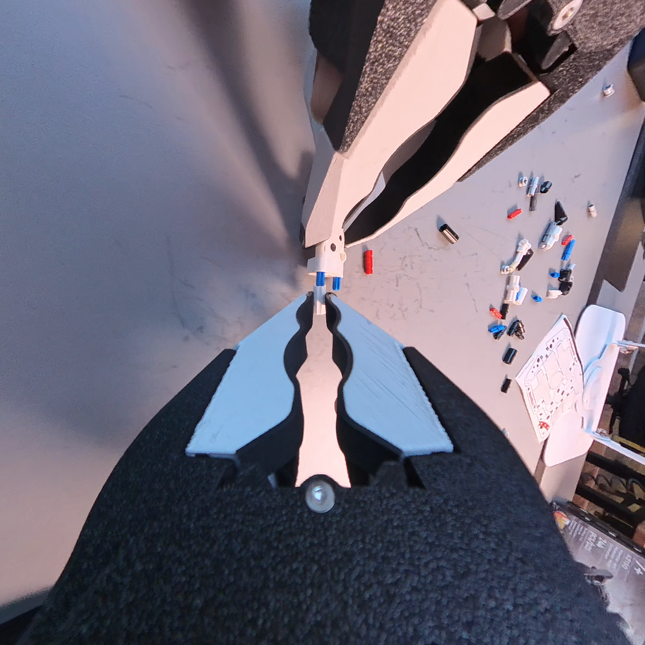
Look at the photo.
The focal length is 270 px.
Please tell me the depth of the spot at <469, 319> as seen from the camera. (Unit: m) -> 0.242 m.
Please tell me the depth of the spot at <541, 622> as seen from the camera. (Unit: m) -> 0.038 m.
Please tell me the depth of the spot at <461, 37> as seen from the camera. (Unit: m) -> 0.067 m.
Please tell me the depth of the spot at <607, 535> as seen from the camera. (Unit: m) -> 0.356 m.
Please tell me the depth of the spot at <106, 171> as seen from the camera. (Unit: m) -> 0.111 m.
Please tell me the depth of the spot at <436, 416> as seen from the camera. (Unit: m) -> 0.072 m.
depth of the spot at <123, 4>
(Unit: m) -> 0.105 m.
